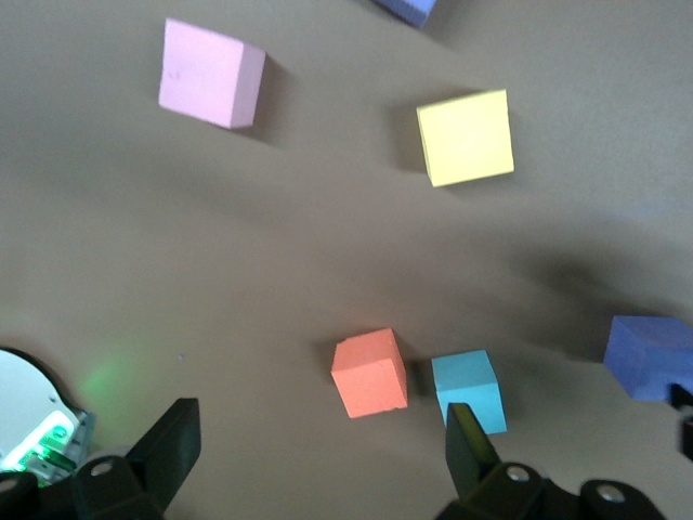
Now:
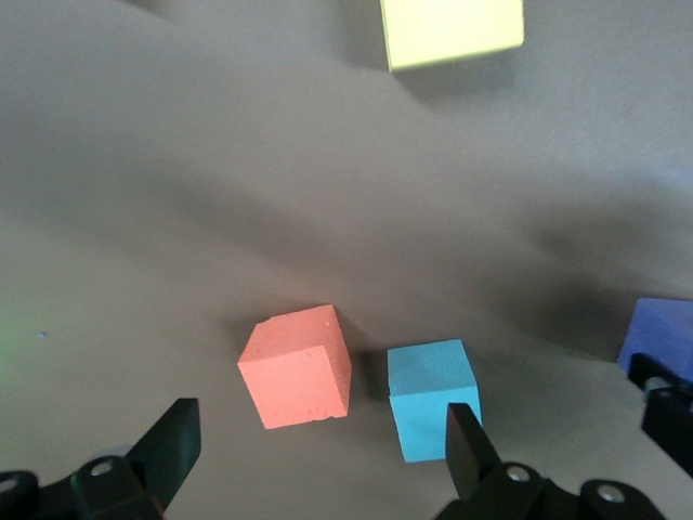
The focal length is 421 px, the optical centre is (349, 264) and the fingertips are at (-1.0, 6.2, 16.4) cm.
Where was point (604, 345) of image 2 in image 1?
[592, 350]
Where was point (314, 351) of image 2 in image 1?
[382, 362]
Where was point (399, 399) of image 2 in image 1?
[442, 393]
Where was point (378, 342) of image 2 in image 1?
[424, 354]
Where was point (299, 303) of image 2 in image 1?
[367, 328]
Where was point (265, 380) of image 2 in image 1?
[349, 384]
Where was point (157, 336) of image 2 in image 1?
[267, 354]
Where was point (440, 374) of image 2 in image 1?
[470, 375]
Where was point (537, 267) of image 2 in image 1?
[538, 296]
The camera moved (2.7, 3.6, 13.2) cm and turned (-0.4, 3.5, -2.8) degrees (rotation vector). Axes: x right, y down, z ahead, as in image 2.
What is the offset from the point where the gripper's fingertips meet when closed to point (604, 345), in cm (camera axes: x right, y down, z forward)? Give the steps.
Same point in image 1: (592, 350)
Lens distortion: small
Corrected for the turn = (592, 350) rotated by (0.4, -3.5, 2.8) degrees = (554, 355)
Disparity in x = 554 - 604 = -50 px
Pixels from centre = 554 - 349 = 205 px
Depth = (focal length * move right - pixels from centre * move ahead) / disparity = (421 * 2.7 - 205 * 13.2) / (-50) = (1136.7 - 2706) / (-50) = -1569.3 / (-50) = 31.4 cm
Right of the camera: about 19.2 cm
Down from the camera: about 6.0 cm
From the fingertips = (right, down, depth) - fingertips = (19.2, 6.0, 31.4) - (-1.0, 6.2, 16.4) = (20.2, -0.2, 15.0) cm
Between the fingers? no
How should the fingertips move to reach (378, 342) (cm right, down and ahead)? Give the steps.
Same point in image 1: (424, 354)
Lens distortion: small, but the shift is too small to rely on once the turn is undone
Estimated depth: about 33.5 cm
Right of the camera = (x - centre x) * depth / focal length = (378 - 349) * 33.5 / 421 = 2.3 cm
Down from the camera = (y - centre y) * depth / focal length = (342 - 264) * 33.5 / 421 = 6.2 cm
From the fingertips = (right, down, depth) - fingertips = (2.3, 6.2, 33.5) - (-1.0, 6.2, 16.4) = (3.3, 0.0, 17.1) cm
Between the fingers? no
